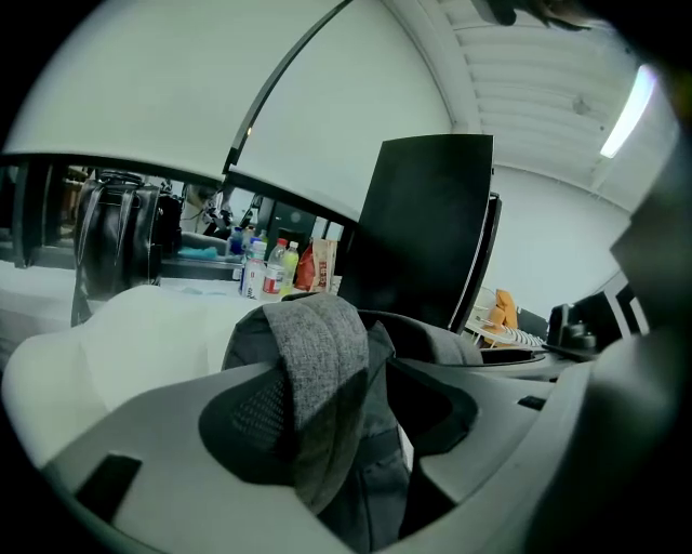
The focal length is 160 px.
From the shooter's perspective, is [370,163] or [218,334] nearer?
[218,334]

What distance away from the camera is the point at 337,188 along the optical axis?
2.250ft

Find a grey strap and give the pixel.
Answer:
[318, 368]

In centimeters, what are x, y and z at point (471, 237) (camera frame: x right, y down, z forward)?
(27.6, -8.8, 30.2)

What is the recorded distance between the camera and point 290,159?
499mm

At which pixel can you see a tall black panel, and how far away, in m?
(433, 228), 0.359 m

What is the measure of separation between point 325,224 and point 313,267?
602 mm

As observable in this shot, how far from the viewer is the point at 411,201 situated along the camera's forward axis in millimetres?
395

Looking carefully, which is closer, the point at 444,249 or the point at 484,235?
the point at 444,249

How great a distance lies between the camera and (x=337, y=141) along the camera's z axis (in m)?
0.589

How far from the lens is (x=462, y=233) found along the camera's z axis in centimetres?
31.6

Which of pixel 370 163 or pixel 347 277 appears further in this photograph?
pixel 370 163

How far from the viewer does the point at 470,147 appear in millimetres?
285

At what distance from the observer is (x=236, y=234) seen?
76.1 cm

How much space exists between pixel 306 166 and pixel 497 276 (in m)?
2.681

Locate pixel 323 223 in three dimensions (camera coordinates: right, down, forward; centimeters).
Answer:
(-17.0, -40.9, 119.6)

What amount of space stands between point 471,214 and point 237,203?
3.219ft

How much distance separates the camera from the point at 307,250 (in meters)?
0.689

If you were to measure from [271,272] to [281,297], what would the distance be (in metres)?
0.128
